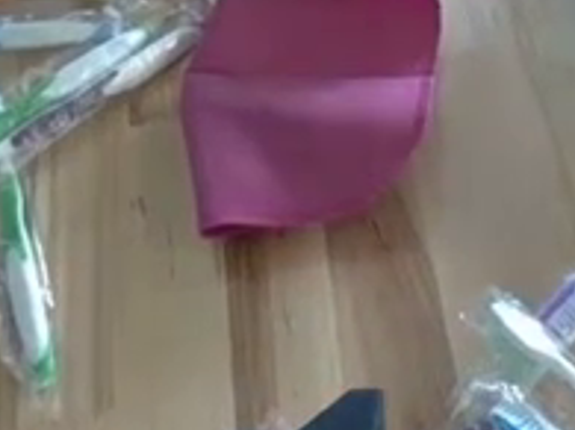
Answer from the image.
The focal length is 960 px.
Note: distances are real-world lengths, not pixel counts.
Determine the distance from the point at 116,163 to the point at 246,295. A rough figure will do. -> Measured point to point, the point at 116,163 and the point at 246,295 are 105 mm apart.
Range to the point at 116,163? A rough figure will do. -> From where the picture was taken, the point at 116,163 is about 470 mm away.
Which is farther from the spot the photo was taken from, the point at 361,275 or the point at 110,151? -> Of the two, the point at 361,275 and the point at 110,151, the farther is the point at 110,151.
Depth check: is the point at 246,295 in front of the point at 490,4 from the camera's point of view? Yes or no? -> Yes
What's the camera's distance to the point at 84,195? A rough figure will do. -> The depth of the point at 84,195 is 462 mm.
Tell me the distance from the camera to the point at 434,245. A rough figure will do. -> Relative to the camera, the point at 434,245 sits at a depth of 406 mm.
